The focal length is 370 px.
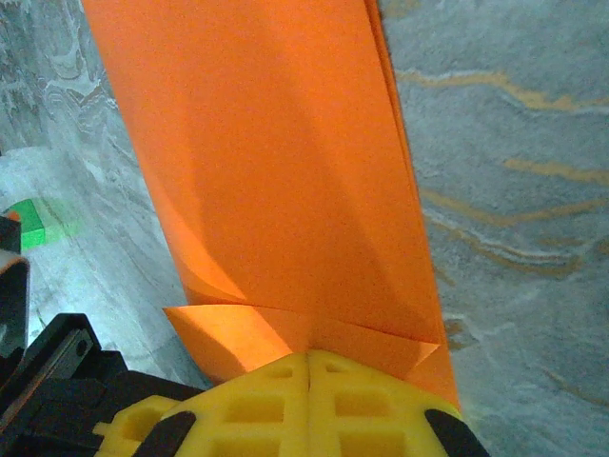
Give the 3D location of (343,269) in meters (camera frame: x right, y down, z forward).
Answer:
(0.008, 0.008, 0.076)

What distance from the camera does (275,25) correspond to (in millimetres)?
67

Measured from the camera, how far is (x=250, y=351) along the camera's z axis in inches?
4.52

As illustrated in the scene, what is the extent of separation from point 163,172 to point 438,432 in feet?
0.339

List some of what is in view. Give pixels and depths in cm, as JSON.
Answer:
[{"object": "orange paper", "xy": [276, 162], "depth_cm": 7.9}]

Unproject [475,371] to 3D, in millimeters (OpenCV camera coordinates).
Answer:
(29, 24, 62)

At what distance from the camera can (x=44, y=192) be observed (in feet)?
0.893

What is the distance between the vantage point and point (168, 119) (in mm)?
105

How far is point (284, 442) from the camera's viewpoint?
0.183ft

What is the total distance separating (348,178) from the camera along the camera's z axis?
2.66 inches

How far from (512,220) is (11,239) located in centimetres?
10.4

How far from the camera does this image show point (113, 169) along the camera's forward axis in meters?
0.156

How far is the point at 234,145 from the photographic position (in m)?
0.087

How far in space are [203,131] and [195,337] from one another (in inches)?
3.23

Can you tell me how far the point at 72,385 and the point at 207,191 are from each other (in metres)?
0.077

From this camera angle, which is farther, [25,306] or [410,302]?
[25,306]

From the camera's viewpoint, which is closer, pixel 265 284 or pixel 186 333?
pixel 265 284

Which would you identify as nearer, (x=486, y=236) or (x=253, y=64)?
(x=486, y=236)
